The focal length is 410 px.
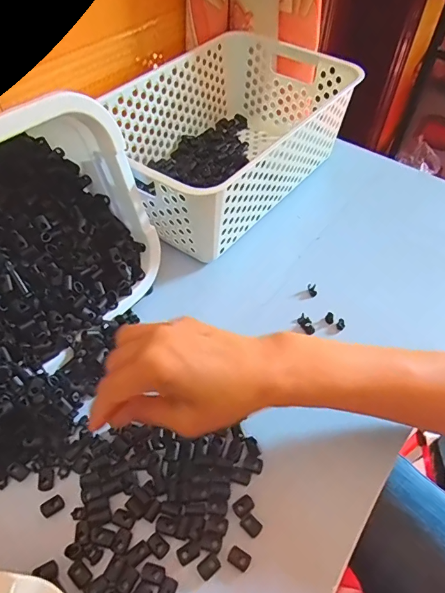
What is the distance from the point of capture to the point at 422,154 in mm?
1491

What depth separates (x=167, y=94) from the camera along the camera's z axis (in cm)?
51.2

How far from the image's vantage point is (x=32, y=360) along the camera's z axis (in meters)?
0.340

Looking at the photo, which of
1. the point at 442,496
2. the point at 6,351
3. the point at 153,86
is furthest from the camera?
the point at 153,86

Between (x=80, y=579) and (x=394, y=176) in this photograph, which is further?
(x=394, y=176)

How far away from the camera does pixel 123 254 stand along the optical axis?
0.388 meters

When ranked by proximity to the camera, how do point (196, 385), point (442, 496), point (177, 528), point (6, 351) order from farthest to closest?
point (442, 496) > point (6, 351) > point (177, 528) > point (196, 385)

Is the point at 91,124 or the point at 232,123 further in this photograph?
the point at 232,123

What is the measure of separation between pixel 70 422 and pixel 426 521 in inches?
13.33

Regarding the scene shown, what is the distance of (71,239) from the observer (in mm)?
368

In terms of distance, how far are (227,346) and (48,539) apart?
0.183m

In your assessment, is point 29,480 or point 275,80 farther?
point 275,80

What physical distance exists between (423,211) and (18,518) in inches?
23.38

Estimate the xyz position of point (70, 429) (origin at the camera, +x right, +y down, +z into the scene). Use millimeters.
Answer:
(-122, 107, 329)

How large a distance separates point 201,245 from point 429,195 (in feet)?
1.128

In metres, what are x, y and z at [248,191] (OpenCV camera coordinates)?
(0.026, -0.107, 0.415)

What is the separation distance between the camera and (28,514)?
29.4 centimetres

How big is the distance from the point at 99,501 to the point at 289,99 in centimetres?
52.8

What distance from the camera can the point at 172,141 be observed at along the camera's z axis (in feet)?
1.809

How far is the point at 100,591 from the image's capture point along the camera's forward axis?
263 mm

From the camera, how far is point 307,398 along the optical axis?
267 mm

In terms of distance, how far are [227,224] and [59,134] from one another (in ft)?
0.570

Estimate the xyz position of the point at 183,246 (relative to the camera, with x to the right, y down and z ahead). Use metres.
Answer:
(-0.043, -0.055, 0.444)
